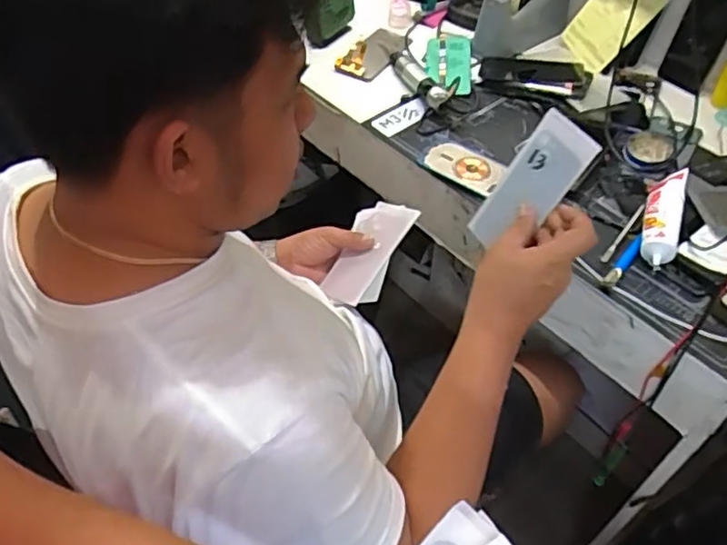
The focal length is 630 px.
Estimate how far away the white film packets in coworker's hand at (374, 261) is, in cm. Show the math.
Edges: (393, 204), (342, 303)
Real size ≈ 15.3 cm
Size in pixels = √((393 − 342)² + (303 − 204)²) = 111 px
Depth = focal length × real size ÷ size in pixels = 630 × 15.3 ÷ 111 = 86.8 cm
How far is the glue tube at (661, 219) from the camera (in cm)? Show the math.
Edges: (669, 174), (654, 269)
Real size ≈ 12.0 cm
Size in pixels = √((669 − 654)² + (269 − 174)²) = 96 px
Depth = focal length × real size ÷ size in pixels = 630 × 12.0 ÷ 96 = 78.8 cm
